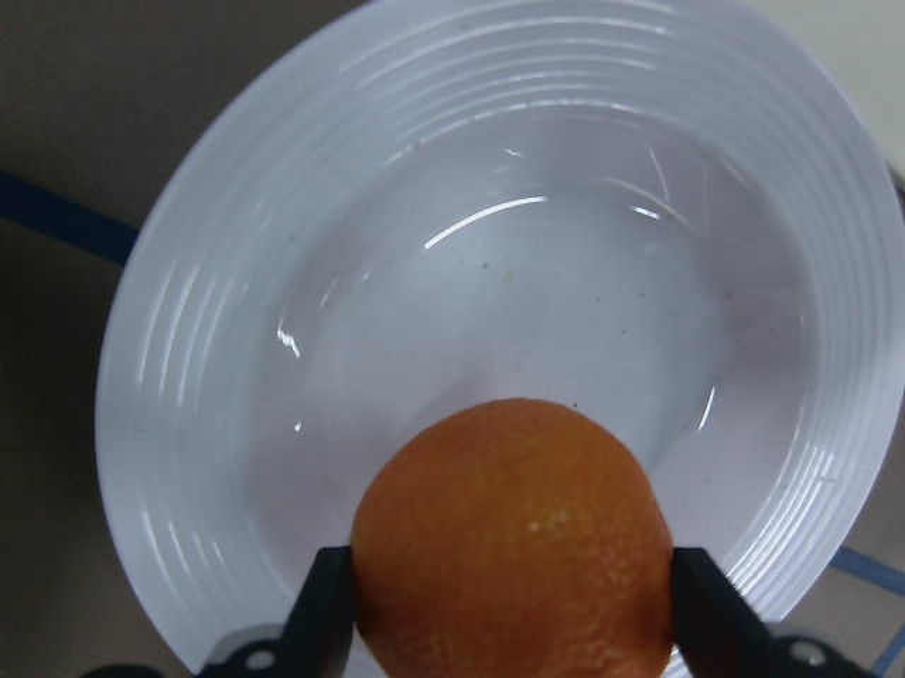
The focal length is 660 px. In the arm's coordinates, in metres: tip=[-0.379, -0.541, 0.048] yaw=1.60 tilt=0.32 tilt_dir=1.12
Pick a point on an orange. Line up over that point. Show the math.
Orange: pixel (514, 543)
Spot straight below the gripper: (507, 576)
Gap right in the image: about -0.005 m
Gap up in the image: about 0.022 m
Image right, in the arm's axes = (cos(yaw), sin(yaw)) = (cos(1.60), sin(1.60)) = (-0.029, 1.000)
Image up, in the arm's axes = (-sin(yaw), cos(yaw)) = (-1.000, -0.029)
Move = gap right * image right + gap up * image up = -0.005 * (-0.029, 1.000) + 0.022 * (-1.000, -0.029) = (-0.022, -0.006) m
New position = tip + move = (-0.379, -0.541) + (-0.022, -0.006) = (-0.401, -0.547) m
Distance to move = sqrt((-0.022)^2 + (-0.006)^2) = 0.023 m
Lined up before the move (within 0.02 m)? 0.023 >= 0.02, so no
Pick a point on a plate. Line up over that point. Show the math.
Plate: pixel (617, 211)
Spot straight below the gripper: (507, 576)
Gap right in the image: about 0.045 m
Gap up in the image: about 0.085 m
Image right, in the arm's axes = (cos(yaw), sin(yaw)) = (cos(1.60), sin(1.60)) = (-0.029, 1.000)
Image up, in the arm's axes = (-sin(yaw), cos(yaw)) = (-1.000, -0.029)
Move = gap right * image right + gap up * image up = 0.045 * (-0.029, 1.000) + 0.085 * (-1.000, -0.029) = (-0.086, 0.043) m
New position = tip + move = (-0.379, -0.541) + (-0.086, 0.043) = (-0.465, -0.498) m
Distance to move = sqrt((-0.086)^2 + 0.043^2) = 0.096 m
Lined up before the move (within 0.02 m)? 0.096 >= 0.02, so no
